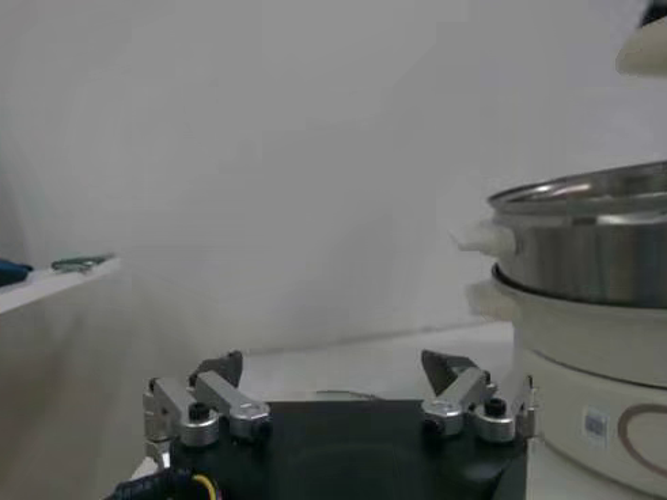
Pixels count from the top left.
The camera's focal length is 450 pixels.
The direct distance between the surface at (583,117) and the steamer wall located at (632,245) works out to four hundred fifty-seven millimetres.
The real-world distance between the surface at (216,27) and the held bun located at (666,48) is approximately five hundred seventy-five millimetres.
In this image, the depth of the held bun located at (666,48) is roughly four hundred fifteen millimetres.
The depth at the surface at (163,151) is seven hundred twenty-one millimetres.
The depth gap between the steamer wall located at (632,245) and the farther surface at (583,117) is three hundred seventy-six millimetres.
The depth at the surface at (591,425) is three hundred forty-four millimetres.
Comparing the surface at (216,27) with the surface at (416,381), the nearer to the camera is the surface at (416,381).
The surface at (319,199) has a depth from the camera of seven hundred eighteen millimetres.
